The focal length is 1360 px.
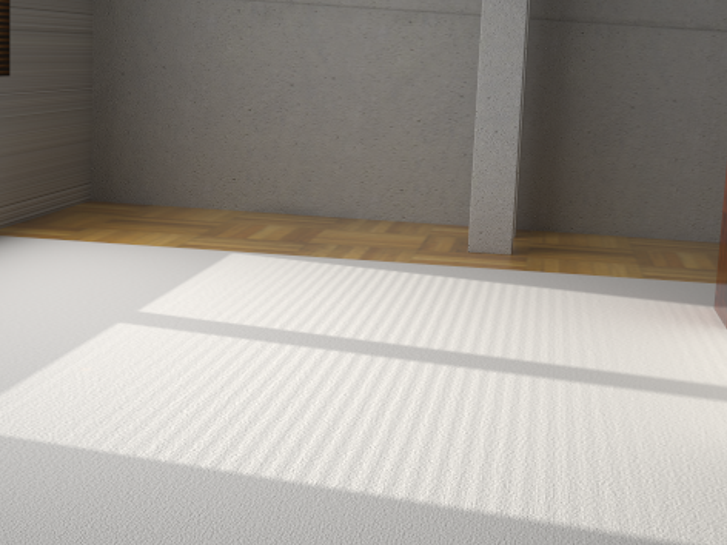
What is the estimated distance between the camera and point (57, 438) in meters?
3.11

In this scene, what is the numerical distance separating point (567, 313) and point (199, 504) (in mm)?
2390

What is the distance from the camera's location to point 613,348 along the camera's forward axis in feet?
14.0

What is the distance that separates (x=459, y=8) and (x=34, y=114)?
214 centimetres

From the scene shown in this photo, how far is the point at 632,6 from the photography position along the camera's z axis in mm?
6847

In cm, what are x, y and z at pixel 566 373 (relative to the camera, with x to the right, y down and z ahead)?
(59, 29, 391)

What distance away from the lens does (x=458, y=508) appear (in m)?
2.71

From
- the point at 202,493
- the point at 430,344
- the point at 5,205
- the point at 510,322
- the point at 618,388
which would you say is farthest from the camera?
the point at 5,205

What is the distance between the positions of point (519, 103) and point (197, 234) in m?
1.58

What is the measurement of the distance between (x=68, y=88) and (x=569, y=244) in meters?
2.59

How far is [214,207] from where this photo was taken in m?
7.31

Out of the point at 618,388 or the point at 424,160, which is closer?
the point at 618,388

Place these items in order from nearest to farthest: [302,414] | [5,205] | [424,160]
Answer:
1. [302,414]
2. [5,205]
3. [424,160]

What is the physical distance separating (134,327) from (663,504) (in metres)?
2.04

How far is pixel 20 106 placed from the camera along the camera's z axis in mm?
6371

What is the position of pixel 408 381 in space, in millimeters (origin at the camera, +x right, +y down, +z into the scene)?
(126, 298, 3748)

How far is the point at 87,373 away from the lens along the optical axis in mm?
3704

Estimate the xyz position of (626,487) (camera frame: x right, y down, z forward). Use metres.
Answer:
(0.56, 0.46, 2.88)

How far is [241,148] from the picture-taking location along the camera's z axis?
724 cm

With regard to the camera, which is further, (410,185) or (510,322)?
(410,185)

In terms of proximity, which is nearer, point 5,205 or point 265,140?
point 5,205

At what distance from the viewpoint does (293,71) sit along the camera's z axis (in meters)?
7.14

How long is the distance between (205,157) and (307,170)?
54 cm
